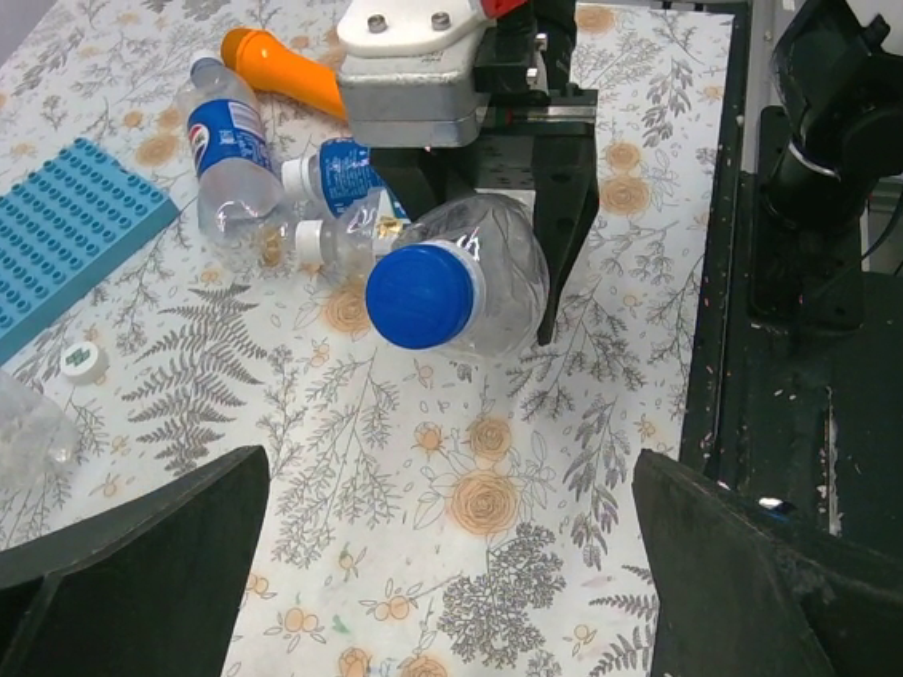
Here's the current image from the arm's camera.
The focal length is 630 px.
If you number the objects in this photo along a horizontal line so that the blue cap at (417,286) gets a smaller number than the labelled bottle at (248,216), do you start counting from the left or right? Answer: Right.
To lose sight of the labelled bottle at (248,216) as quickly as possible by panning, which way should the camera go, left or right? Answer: Right.
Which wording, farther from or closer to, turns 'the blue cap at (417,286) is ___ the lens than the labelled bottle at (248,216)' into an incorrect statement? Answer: Farther from.
